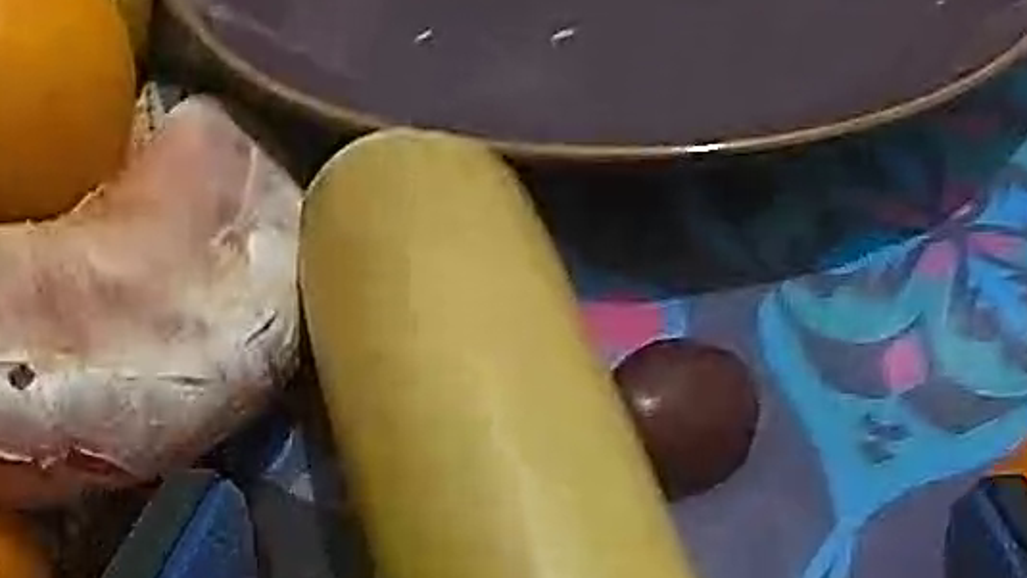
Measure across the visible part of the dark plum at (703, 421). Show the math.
True span ≈ 2.1 cm
Edge pixels: (667, 340), (729, 479)
Apparent span = √((729 − 667)² + (479 − 340)²) = 152 px
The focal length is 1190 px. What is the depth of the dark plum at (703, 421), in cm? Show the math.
Depth = focal length × true span / apparent span = 1190 × 2.1 / 152 = 16.4 cm
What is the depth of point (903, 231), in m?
0.199
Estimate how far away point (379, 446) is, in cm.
13.4
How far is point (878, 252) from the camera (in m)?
0.195
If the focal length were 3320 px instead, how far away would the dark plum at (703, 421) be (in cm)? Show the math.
Depth = focal length × true span / apparent span = 3320 × 2.1 / 152 = 45.9 cm
